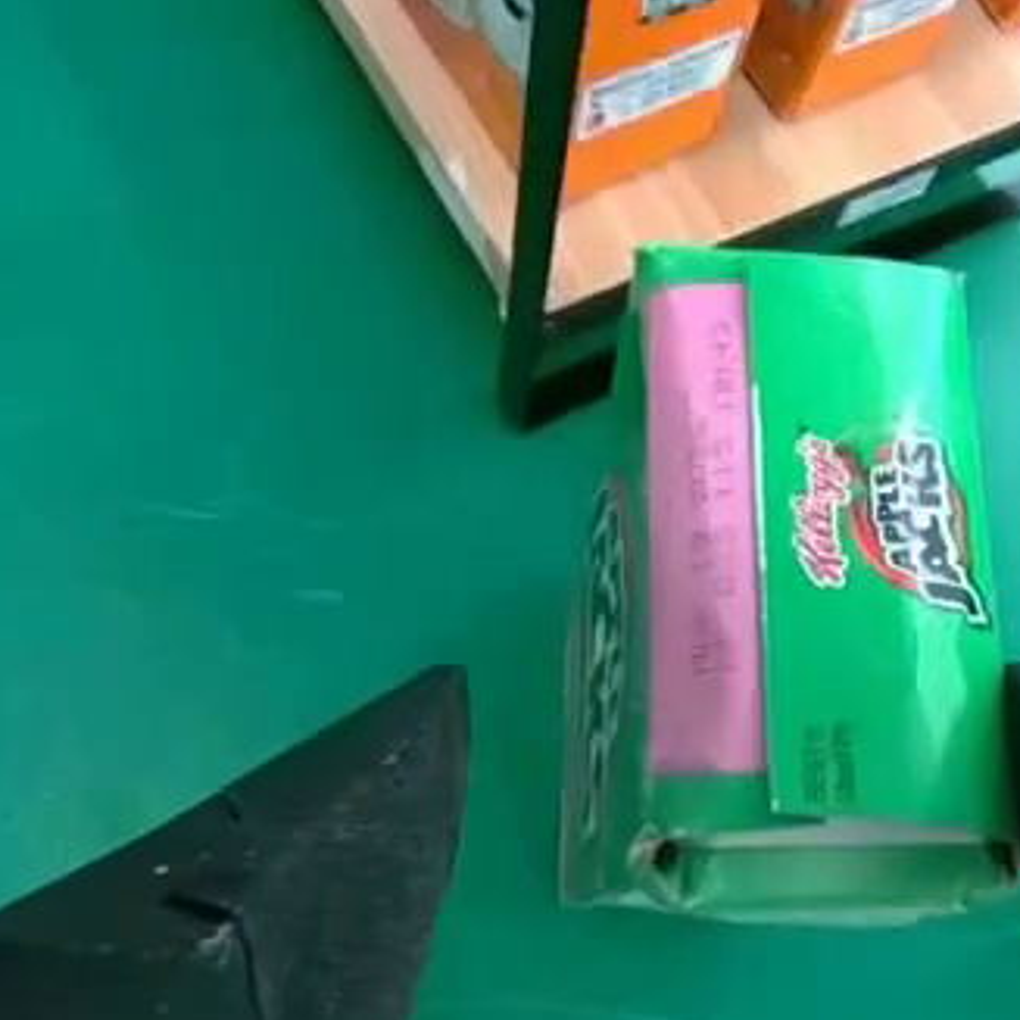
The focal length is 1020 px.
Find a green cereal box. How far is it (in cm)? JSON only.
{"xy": [800, 584], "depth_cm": 9.9}
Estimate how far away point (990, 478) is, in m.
0.257
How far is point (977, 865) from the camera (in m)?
0.100
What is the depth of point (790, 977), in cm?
20.5
